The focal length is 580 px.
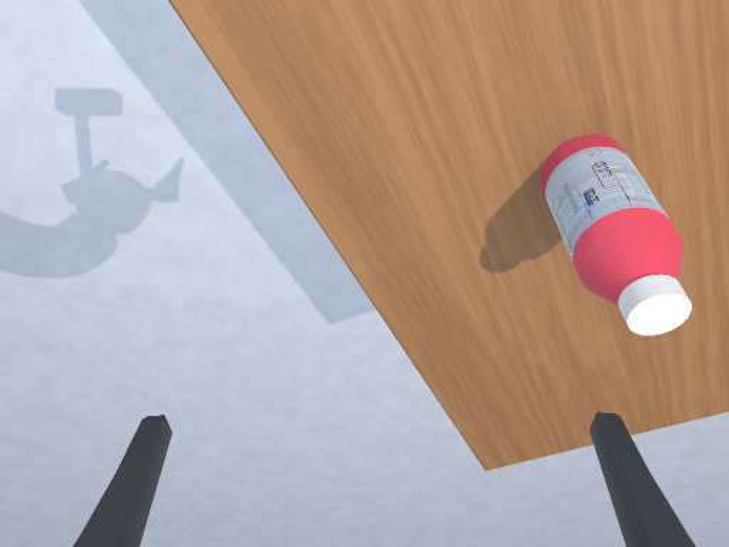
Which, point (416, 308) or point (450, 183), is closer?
point (450, 183)

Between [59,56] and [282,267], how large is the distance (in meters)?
0.597

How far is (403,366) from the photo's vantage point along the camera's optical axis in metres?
1.600

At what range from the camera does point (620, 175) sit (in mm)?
325

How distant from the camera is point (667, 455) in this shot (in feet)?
6.393

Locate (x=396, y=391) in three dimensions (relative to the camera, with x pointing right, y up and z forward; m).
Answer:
(0.092, -0.337, 1.675)

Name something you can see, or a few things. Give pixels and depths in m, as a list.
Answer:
- bottle [617,232]: 0.297 m

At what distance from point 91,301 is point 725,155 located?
1367mm

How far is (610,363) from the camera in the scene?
515 millimetres

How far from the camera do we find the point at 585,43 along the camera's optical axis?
32.1 cm

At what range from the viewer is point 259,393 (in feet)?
5.481

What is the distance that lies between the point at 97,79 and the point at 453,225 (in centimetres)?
87.7

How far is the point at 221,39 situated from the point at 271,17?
0.099 feet

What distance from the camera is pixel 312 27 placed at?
31.3 centimetres

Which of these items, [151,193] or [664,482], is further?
[664,482]

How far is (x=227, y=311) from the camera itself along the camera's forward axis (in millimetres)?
1437

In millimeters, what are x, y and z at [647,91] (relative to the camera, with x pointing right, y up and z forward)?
(165, 106, 341)

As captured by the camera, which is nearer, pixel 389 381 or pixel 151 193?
pixel 151 193
